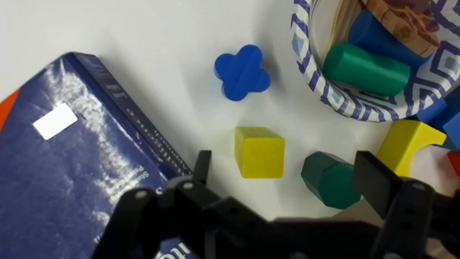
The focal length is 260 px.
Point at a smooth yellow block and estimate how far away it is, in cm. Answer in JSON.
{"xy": [263, 157], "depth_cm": 19.5}
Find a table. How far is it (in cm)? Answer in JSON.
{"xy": [172, 21], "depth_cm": 22.6}
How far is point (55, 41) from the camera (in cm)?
22.0
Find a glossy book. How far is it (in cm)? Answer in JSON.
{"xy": [86, 165], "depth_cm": 18.8}
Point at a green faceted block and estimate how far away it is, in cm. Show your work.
Position in the image: (338, 187)
Opposite edges: (309, 156), (356, 202)
Apparent size = √((356 − 309)² + (202 − 156)²) = 66 px
Real size ≈ 5.5 cm
Distance from the camera = focal length × real size / apparent size = 260 × 5.5 / 66 = 21.7 cm
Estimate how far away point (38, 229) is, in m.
0.193
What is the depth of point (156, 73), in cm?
23.1
